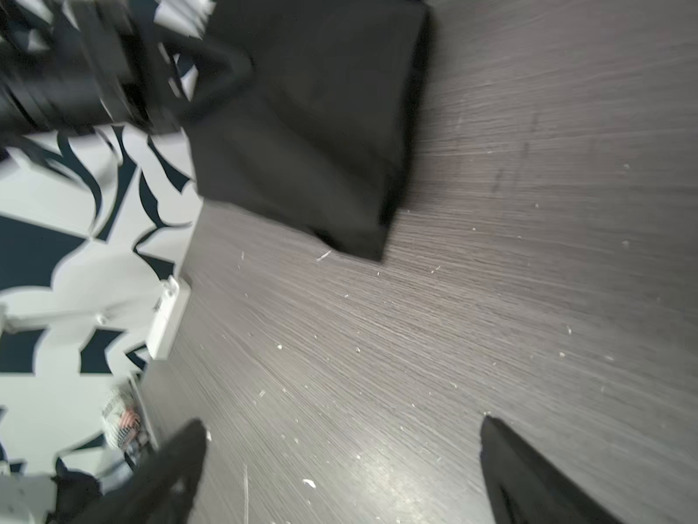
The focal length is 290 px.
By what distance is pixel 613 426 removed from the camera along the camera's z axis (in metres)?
0.16

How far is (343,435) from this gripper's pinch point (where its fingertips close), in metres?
0.20

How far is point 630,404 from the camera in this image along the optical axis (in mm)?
157

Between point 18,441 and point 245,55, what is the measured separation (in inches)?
32.23

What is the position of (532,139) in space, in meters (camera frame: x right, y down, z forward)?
(0.141, -0.087, 0.226)

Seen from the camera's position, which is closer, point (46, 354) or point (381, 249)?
point (381, 249)

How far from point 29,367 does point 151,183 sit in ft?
1.32

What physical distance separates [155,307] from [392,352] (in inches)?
25.72

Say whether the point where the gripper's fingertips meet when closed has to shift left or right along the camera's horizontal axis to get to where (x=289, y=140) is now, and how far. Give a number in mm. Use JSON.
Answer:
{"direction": "left", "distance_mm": 47}

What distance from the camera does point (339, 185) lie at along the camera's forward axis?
0.761 ft

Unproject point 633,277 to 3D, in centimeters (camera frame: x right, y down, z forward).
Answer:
(16.4, 0.8, 16.9)

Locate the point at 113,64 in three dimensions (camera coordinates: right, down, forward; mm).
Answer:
(-147, -115, 183)

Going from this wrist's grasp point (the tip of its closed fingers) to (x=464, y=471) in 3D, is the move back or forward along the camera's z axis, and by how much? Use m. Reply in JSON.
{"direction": "forward", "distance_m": 0.105}

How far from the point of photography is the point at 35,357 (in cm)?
56.7

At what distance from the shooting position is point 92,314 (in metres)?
0.51

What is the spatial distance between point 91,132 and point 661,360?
380 mm

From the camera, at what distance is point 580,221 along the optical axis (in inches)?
7.58

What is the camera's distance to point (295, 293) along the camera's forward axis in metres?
0.37

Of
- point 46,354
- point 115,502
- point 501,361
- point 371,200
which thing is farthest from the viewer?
point 46,354

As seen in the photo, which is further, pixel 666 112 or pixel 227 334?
pixel 227 334

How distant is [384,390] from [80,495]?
43.3cm

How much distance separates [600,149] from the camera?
0.640 feet

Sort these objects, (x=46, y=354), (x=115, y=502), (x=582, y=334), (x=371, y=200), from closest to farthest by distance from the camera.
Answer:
(x=115, y=502) < (x=582, y=334) < (x=371, y=200) < (x=46, y=354)

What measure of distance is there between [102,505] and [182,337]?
0.58m

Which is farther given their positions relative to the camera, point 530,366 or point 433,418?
point 433,418

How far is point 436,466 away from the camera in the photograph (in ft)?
0.70

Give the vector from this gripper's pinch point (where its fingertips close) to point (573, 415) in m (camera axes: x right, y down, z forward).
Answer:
(0.130, 0.033, 0.076)
